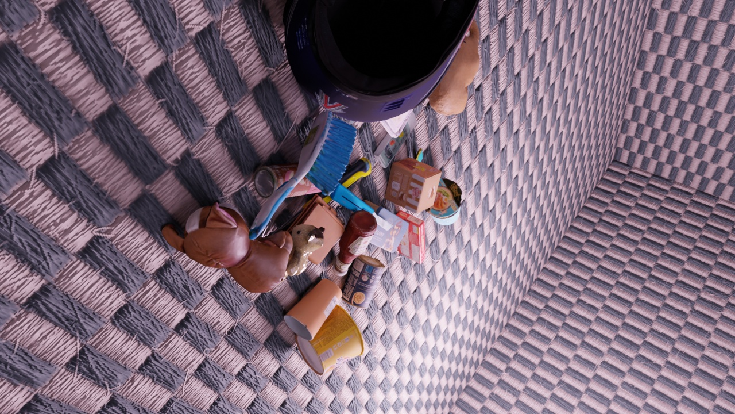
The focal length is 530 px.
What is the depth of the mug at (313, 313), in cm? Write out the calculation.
Endpoints: (338, 286), (294, 332)
Real size ≈ 13.9 cm
Size in the image = √((338 - 294)² + (332 - 286)²) = 64 px
Depth = focal length × real size / size in the image = 530 × 13.9 / 64 = 115.1 cm
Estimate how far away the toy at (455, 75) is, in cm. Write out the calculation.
Endpoints: (478, 26), (432, 108)
Real size ≈ 21.3 cm
Size in the image = √((478 - 432)² + (108 - 26)²) = 94 px
Depth = focal length × real size / size in the image = 530 × 21.3 / 94 = 120.1 cm
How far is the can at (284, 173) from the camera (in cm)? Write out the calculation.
Endpoints: (258, 194), (320, 190)
Real size ≈ 10.8 cm
Size in the image = √((320 - 258)² + (194 - 190)²) = 62 px
Depth = focal length × real size / size in the image = 530 × 10.8 / 62 = 92.3 cm
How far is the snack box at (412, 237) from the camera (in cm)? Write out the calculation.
Endpoints: (400, 210), (420, 263)
Real size ≈ 14.9 cm
Size in the image = √((420 - 400)² + (263 - 210)²) = 57 px
Depth = focal length × real size / size in the image = 530 × 14.9 / 57 = 138.5 cm
